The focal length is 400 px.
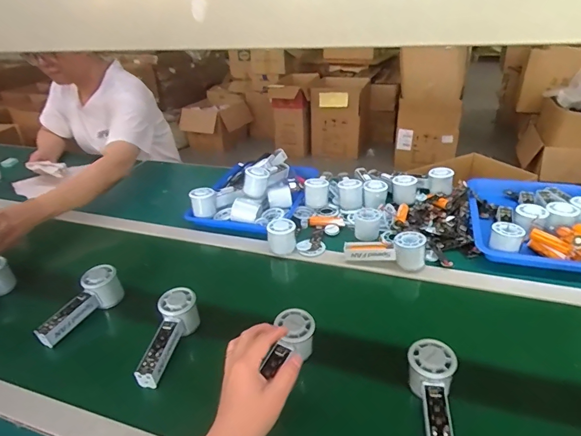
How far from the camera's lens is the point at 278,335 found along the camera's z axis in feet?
1.48

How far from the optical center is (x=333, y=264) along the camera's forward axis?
788mm

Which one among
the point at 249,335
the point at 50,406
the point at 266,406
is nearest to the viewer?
the point at 266,406

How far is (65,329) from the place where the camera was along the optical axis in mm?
621

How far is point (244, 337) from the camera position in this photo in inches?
18.09

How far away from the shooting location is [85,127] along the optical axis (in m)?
1.12

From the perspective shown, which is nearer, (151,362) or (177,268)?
(151,362)

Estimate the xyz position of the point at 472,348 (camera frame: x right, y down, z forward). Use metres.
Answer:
(0.328, 0.234, 0.714)

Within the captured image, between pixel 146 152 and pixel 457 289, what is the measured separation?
2.794ft

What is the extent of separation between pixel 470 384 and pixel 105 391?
1.977 feet

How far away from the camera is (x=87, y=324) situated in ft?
2.21

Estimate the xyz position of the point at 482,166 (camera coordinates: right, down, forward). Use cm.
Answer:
(96.2, -25.8, 199.1)

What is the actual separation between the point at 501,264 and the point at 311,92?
7.068 ft

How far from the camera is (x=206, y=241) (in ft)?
2.89

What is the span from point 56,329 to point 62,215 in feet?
1.23

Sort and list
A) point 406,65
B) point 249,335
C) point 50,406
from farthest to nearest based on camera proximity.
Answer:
point 406,65
point 50,406
point 249,335

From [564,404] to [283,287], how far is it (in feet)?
1.67

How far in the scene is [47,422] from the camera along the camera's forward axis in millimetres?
505

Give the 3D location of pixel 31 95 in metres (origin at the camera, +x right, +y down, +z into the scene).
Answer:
(-1.418, -0.669, 2.170)

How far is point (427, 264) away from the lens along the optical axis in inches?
28.97

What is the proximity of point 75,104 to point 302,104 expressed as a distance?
1.89 meters

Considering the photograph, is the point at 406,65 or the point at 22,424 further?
the point at 406,65

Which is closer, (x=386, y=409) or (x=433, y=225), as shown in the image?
(x=386, y=409)
